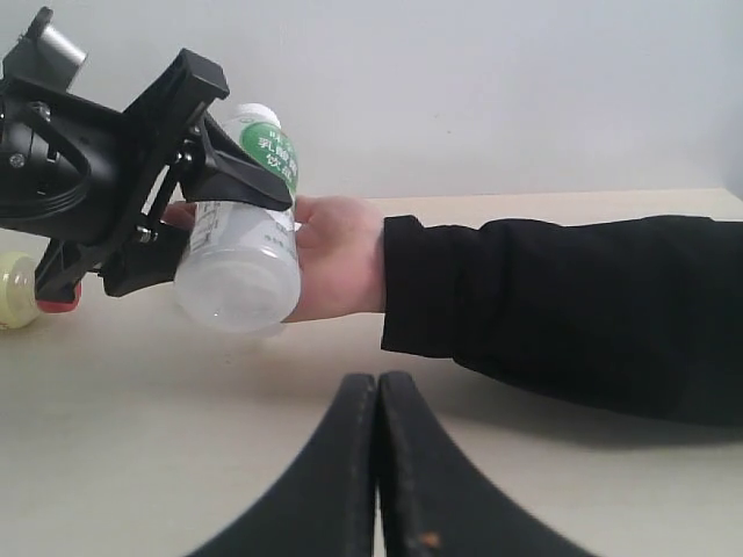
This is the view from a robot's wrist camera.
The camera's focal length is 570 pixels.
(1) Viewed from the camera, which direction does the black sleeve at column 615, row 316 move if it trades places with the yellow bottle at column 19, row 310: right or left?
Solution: left
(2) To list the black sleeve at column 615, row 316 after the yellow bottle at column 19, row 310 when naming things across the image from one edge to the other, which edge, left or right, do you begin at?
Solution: left
